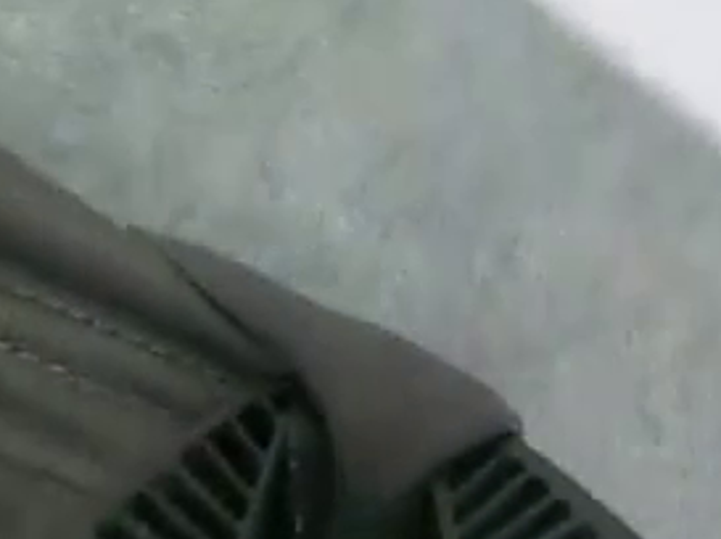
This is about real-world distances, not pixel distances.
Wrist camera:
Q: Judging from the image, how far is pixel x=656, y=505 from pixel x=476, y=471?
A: 24.2 centimeters
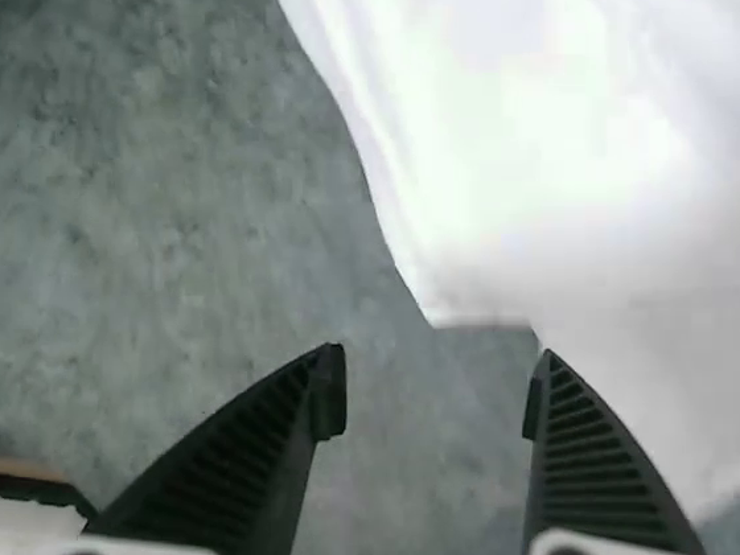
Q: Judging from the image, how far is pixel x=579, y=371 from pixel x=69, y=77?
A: 15.9 centimeters
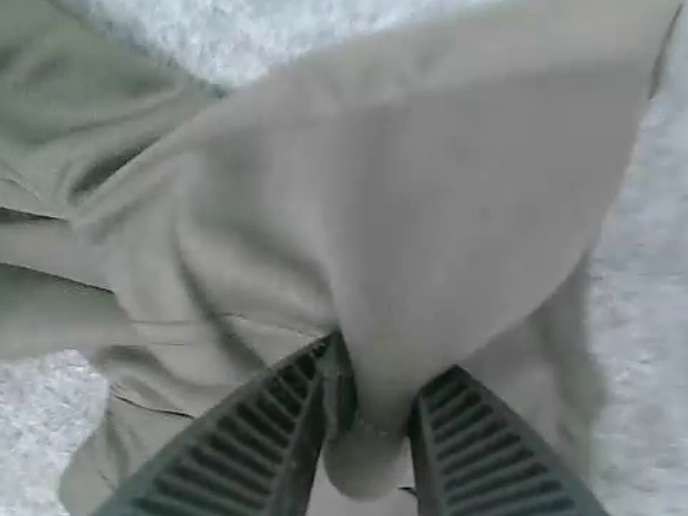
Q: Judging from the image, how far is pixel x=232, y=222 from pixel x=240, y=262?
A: 1.1 centimeters
